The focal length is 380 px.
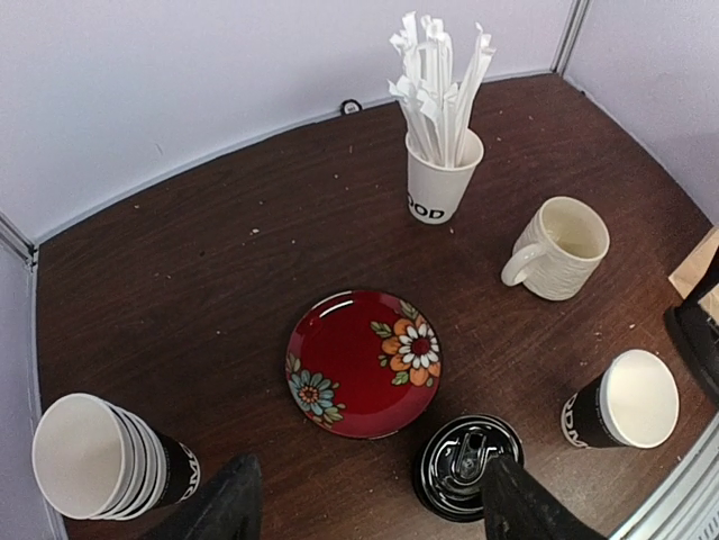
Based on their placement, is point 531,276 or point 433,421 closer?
point 433,421

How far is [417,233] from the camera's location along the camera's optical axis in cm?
47.1

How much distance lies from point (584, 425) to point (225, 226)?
1.567 ft

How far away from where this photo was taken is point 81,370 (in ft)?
1.21

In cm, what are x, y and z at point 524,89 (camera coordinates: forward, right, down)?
(66.7, 31.8, -39.3)

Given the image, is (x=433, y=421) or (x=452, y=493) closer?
(x=452, y=493)

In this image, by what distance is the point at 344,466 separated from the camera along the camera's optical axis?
0.33 metres

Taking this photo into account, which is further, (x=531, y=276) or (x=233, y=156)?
(x=233, y=156)

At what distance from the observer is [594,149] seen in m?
0.58

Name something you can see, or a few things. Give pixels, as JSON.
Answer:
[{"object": "cream ribbed mug", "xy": [558, 248]}]

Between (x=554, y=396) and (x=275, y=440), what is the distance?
0.978ft

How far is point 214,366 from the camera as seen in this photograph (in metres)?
0.38

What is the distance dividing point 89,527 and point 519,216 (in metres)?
0.67

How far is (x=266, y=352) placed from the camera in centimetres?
39.1

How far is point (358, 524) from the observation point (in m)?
0.31

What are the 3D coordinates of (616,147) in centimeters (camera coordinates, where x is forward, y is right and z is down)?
(59.0, 47.3, -25.4)

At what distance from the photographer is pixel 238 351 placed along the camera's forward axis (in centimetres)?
39.0

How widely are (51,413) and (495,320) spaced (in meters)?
0.44
